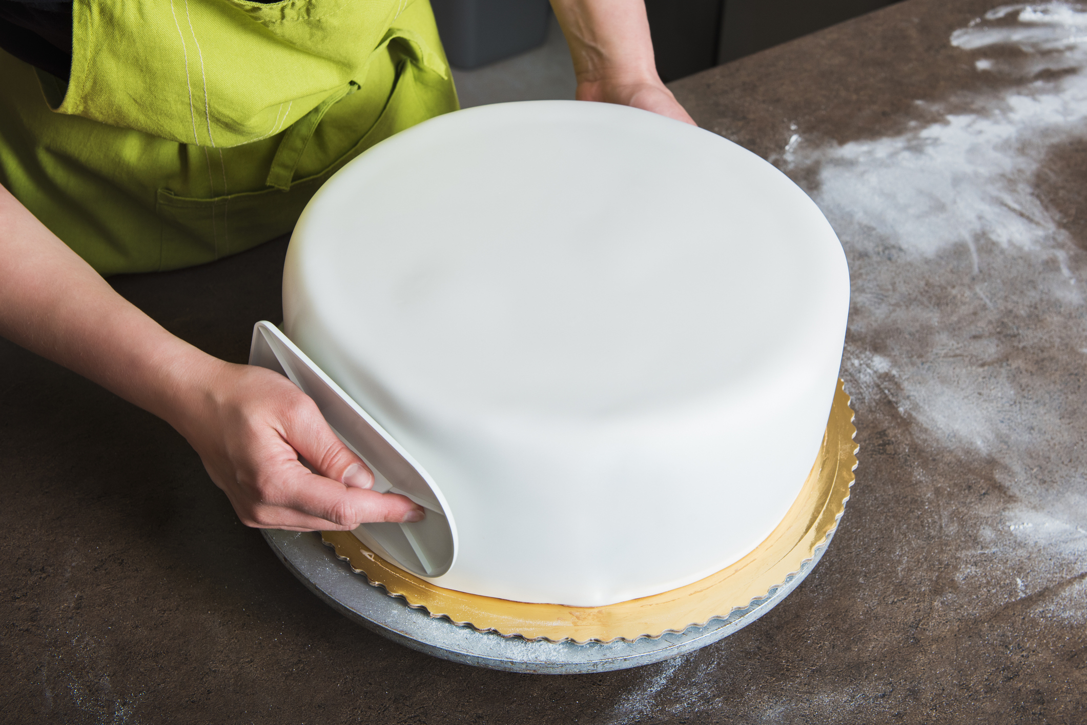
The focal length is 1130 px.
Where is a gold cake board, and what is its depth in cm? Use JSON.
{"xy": [656, 606], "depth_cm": 67.5}
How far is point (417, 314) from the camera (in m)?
0.635
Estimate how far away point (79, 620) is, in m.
0.727
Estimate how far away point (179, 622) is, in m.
0.729
